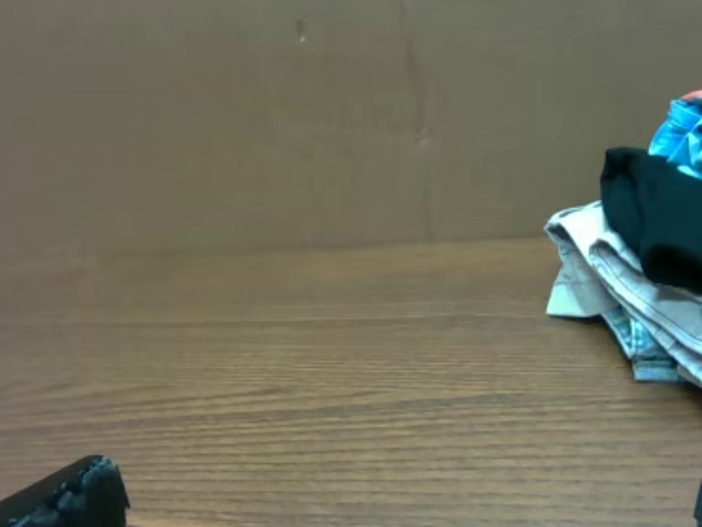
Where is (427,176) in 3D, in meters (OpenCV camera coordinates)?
(0.078, -0.087, 0.612)

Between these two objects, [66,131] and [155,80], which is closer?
[155,80]

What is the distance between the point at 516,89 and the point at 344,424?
1.108ft

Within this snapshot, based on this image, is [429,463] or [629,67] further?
[629,67]

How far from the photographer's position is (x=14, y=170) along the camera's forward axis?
749mm

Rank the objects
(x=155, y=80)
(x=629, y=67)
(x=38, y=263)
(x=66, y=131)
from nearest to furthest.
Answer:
(x=629, y=67) → (x=155, y=80) → (x=66, y=131) → (x=38, y=263)

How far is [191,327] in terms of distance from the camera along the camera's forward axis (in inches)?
22.22

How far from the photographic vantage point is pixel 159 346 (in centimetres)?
54.2

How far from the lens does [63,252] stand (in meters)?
0.793

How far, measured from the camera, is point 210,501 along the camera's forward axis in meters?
0.363

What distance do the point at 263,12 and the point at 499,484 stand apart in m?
0.459

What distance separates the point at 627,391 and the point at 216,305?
0.377 metres

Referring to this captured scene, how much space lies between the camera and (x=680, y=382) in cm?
37.4

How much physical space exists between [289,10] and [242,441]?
1.256ft

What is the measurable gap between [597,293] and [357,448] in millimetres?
204

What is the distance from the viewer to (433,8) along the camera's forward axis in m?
0.532

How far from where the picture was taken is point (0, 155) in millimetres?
743

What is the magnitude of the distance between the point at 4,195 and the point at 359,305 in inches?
19.30

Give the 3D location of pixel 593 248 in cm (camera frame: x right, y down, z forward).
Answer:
(16.6, -1.0, 40.3)

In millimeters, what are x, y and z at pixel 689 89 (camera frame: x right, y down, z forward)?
(296, -152, 507)

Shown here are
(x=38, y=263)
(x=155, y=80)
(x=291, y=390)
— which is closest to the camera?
(x=291, y=390)

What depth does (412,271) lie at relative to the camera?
0.590 meters

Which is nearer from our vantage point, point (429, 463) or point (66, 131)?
point (429, 463)
